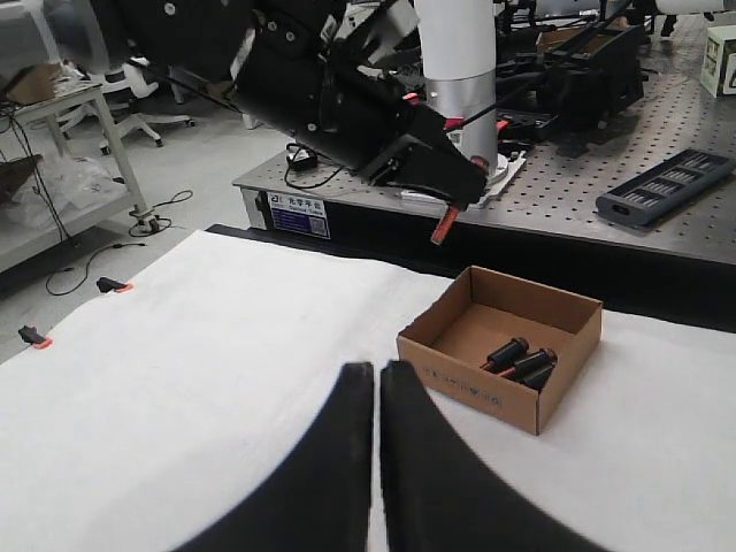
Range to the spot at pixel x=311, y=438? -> Around 9.0 cm.
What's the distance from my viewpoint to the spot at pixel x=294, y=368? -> Around 61.0 cm.
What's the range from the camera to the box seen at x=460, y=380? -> Around 51.4 cm.
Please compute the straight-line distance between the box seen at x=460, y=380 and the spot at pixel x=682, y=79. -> Around 81.8 cm.
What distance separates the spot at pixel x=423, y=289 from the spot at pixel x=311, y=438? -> Around 61.4 cm.
